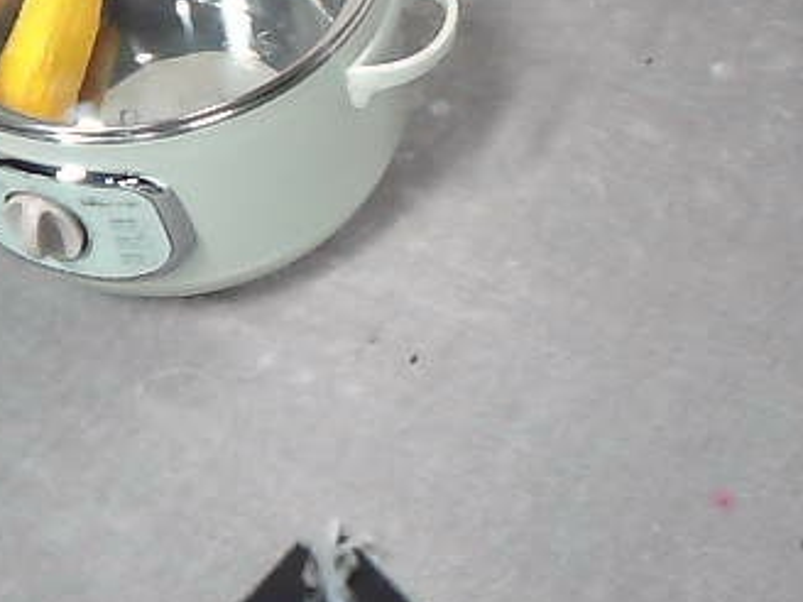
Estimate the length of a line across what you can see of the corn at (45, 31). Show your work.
True size ≈ 3.9 cm
Opposite edges: (15, 21), (91, 47)
Apparent size = √((91 - 15)² + (47 - 21)²) = 80 px
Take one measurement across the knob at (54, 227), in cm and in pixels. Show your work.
True size ≈ 3.3 cm
Opposite edges: (13, 227), (84, 227)
Apparent size = 84 - 13 = 71 px
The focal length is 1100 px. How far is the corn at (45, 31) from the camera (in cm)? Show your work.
Depth = focal length × true size / apparent size = 1100 × 3.9 / 80 = 53.6 cm
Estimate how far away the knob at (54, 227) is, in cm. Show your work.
Depth = focal length × true size / apparent size = 1100 × 3.3 / 71 = 51.1 cm
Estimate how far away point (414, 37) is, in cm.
52.9
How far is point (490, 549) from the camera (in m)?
0.49
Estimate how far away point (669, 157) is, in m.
0.60
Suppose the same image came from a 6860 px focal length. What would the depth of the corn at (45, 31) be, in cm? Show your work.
Depth = focal length × true size / apparent size = 6860 × 3.9 / 80 = 334.4 cm
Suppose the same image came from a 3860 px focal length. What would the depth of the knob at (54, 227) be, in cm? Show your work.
Depth = focal length × true size / apparent size = 3860 × 3.3 / 71 = 179.4 cm
